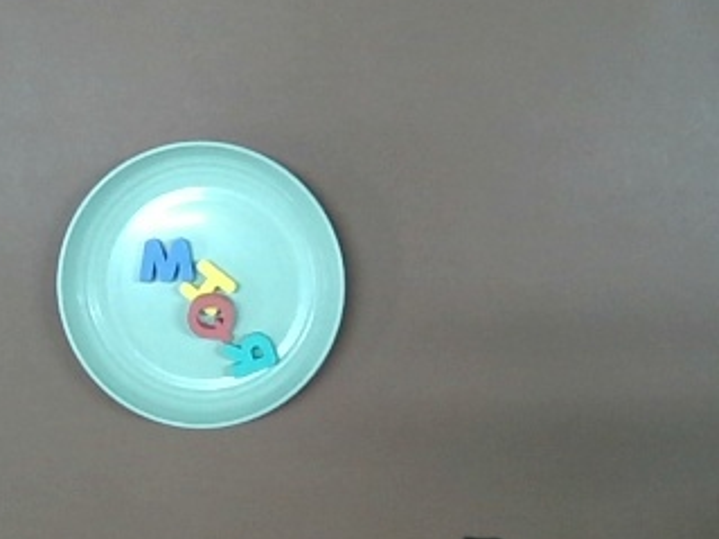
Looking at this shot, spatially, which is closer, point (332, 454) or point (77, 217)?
point (77, 217)

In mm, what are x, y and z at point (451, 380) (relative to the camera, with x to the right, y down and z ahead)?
(65, 79, 642)

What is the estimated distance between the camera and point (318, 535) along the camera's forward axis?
0.642 metres

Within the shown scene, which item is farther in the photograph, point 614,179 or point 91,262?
point 614,179

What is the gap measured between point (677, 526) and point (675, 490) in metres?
0.027

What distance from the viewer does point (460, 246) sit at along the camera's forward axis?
63.7 cm

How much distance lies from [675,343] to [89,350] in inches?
16.43

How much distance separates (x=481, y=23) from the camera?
0.628 meters

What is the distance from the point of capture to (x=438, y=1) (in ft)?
2.049

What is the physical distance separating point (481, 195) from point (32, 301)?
1.090 ft

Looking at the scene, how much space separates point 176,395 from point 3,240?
169 mm

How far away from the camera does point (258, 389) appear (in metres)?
0.615

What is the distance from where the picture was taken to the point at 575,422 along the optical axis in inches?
25.64

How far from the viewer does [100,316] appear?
0.607 m

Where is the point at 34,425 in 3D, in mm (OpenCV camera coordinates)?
(-238, 114, 619)

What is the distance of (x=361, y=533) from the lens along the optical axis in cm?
64.4

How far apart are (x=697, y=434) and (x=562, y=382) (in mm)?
105

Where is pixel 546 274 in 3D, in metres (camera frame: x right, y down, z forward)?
(0.132, 0.003, 0.643)

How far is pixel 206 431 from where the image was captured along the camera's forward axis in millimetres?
631

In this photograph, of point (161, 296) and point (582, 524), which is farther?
point (582, 524)

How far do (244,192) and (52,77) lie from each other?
162mm
